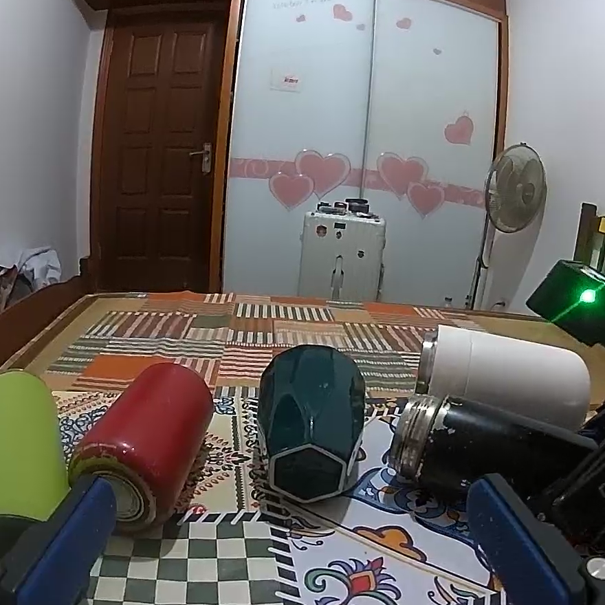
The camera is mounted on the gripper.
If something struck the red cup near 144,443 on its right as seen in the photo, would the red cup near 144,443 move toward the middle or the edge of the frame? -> the edge
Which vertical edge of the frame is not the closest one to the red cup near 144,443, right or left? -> right
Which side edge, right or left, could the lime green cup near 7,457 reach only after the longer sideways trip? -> right
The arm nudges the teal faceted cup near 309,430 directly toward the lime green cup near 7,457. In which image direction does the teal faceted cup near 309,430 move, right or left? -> left
